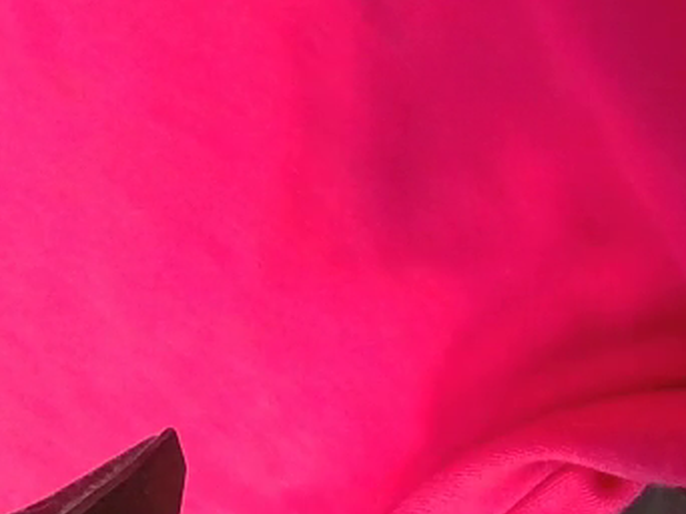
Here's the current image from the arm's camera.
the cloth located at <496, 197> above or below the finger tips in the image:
Above.
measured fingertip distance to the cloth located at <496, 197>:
5.2 centimetres.
